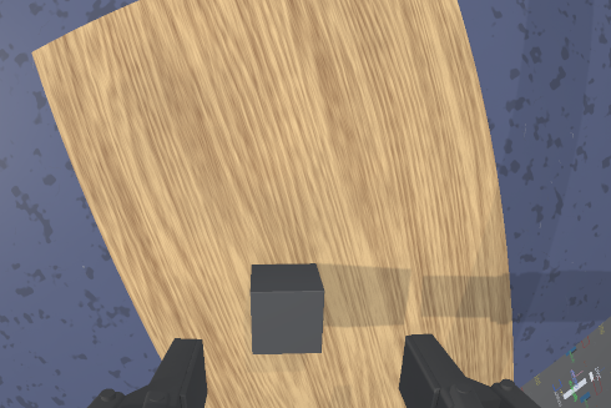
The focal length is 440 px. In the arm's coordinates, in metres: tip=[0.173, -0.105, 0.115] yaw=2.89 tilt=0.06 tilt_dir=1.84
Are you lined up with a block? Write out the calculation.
Block: pixel (286, 308)
Where the gripper would land: (295, 310)
Error right in the picture ≈ -0.004 m
Error up in the picture ≈ 0.001 m
Picture right, in the arm's axes = (cos(yaw), sin(yaw)) = (cos(2.89), sin(2.89)) = (-0.969, 0.249)
Picture up, in the arm's axes = (-sin(yaw), cos(yaw)) = (-0.249, -0.969)
Move = error right × picture right + error up × picture up = -0.004 × (-0.969, 0.249) + 0.001 × (-0.249, -0.969) = (0.004, -0.002) m
New position = tip + move = (0.173, -0.105) + (0.004, -0.002) = (0.177, -0.107) m
Distance to move = √(0.004² + (-0.002)²) = 0.004 m
Lined up (within 0.02 m)? 0.004 < 0.02, so yes
